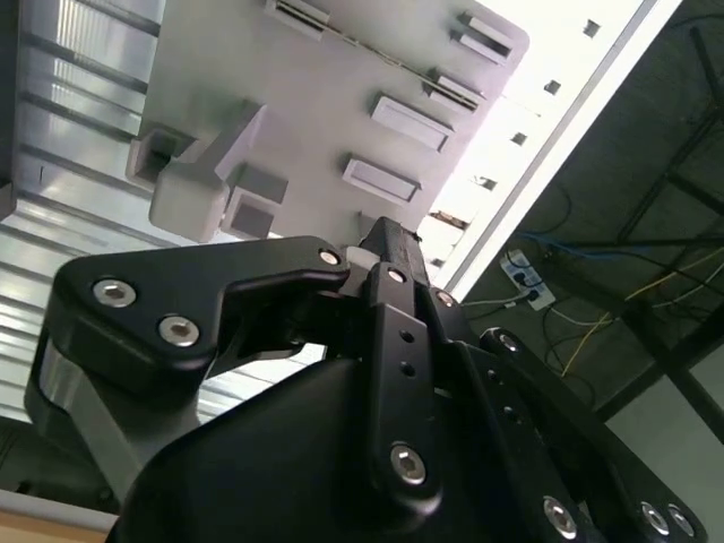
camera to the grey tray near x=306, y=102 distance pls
approx. 30.5cm

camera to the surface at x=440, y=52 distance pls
approx. 28.9cm

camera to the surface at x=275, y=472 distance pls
approx. 6.3cm

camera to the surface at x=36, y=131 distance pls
approx. 32.0cm

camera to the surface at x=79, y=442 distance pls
approx. 8.0cm

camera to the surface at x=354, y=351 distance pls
approx. 10.1cm

